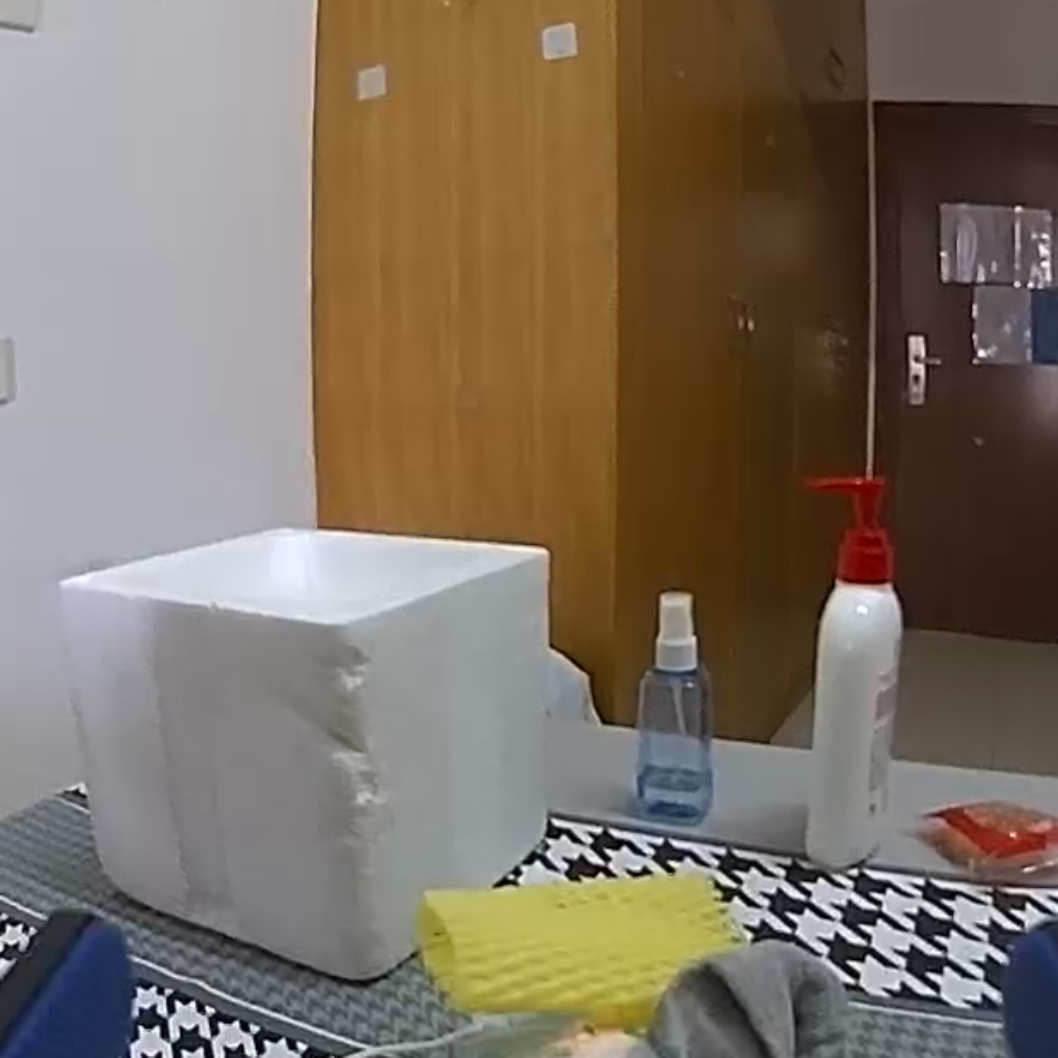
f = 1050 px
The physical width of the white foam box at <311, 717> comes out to 22.9cm.
